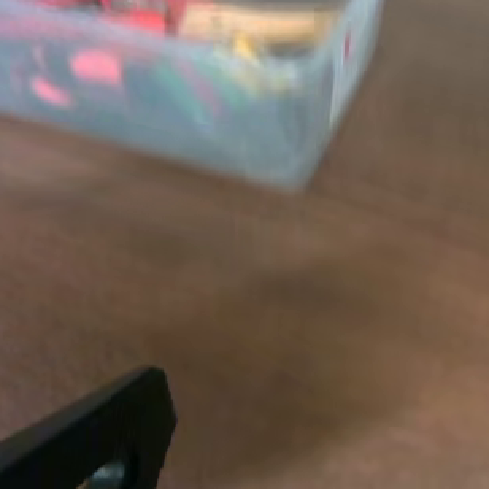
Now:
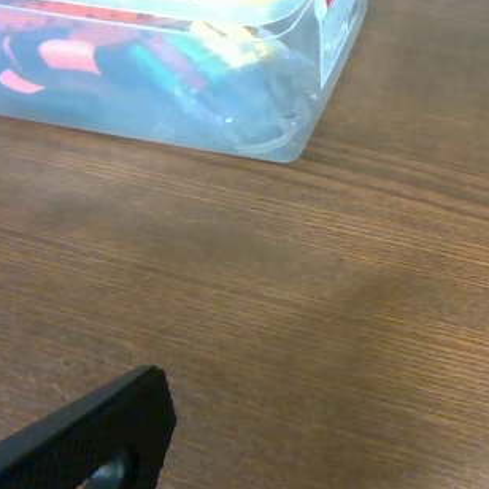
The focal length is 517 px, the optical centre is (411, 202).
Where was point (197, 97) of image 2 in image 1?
[216, 124]
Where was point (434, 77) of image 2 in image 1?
[431, 119]
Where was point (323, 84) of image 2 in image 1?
[331, 121]
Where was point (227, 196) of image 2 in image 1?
[232, 215]
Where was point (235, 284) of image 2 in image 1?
[234, 299]
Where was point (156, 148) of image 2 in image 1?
[168, 162]
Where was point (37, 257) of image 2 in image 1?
[50, 257]
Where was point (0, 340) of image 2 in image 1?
[13, 332]
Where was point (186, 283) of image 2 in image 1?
[189, 294]
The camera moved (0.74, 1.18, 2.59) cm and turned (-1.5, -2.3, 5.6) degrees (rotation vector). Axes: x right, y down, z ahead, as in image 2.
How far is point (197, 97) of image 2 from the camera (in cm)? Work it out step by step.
Same point in image 1: (216, 124)
Lens distortion: small
Corrected for the turn = (216, 124) rotated by (1.5, 2.3, -5.6) degrees = (231, 130)
Shift in x = 231 - 197 = 34 px
Pixels from centre = 231 - 411 = -180 px
Depth = (focal length * move right - pixels from centre * move ahead) / shift = (517 * 0.74 - (-180) * 2.59) / 34 = (382.58 - (-466.2)) / 34 = 848.78 / 34 = 25.0 cm
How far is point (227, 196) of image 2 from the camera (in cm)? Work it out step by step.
Same point in image 1: (232, 215)
Lens distortion: small
Corrected for the turn = (232, 215) rotated by (1.5, 2.3, -5.6) degrees = (256, 218)
Shift in x = 256 - 227 = 29 px
Pixels from centre = 256 - 411 = -155 px
Depth = (focal length * move right - pixels from centre * move ahead) / shift = (517 * 0.74 - (-155) * 2.59) / 29 = (382.58 - (-401.45)) / 29 = 784.03 / 29 = 27.0 cm
